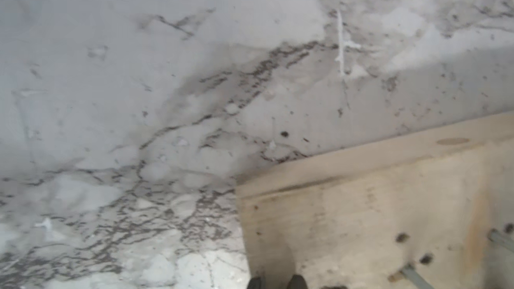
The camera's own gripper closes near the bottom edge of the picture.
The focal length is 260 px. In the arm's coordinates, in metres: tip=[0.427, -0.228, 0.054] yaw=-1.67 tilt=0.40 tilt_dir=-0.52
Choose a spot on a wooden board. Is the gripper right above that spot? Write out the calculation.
Wooden board: at (449, 182)
Spot straight below the gripper: (270, 287)
Error right in the image ≈ 0.070 m
Error up in the image ≈ 0.034 m
Image right, in the arm's axes = (cos(yaw), sin(yaw)) = (cos(-1.67), sin(-1.67)) = (-0.099, -0.995)
Image up, in the arm's axes = (-sin(yaw), cos(yaw)) = (0.995, -0.099)
Move = error right × image right + error up × image up = 0.070 × (-0.099, -0.995) + 0.034 × (0.995, -0.099) = (0.027, -0.073) m
Goal = tip + move = (0.427, -0.228) + (0.027, -0.073) = (0.454, -0.301) m
Length of the move = √(0.027² + (-0.073)²) = 0.078 m
Lined up (within 0.02 m)? 0.078 ≥ 0.02, so no
